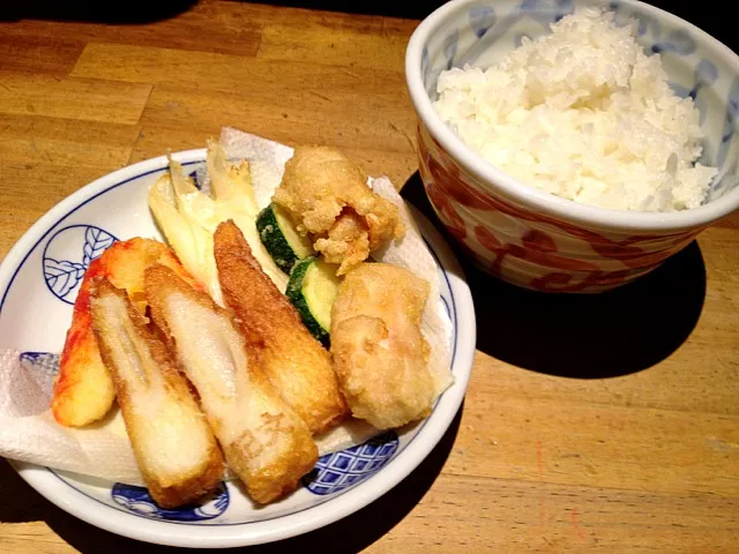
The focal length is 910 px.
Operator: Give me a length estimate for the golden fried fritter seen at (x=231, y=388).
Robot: My estimate is 8.6 centimetres.
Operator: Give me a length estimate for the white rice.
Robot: My estimate is 11.0 centimetres.
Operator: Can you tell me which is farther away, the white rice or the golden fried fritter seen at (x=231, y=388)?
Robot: The white rice is further.
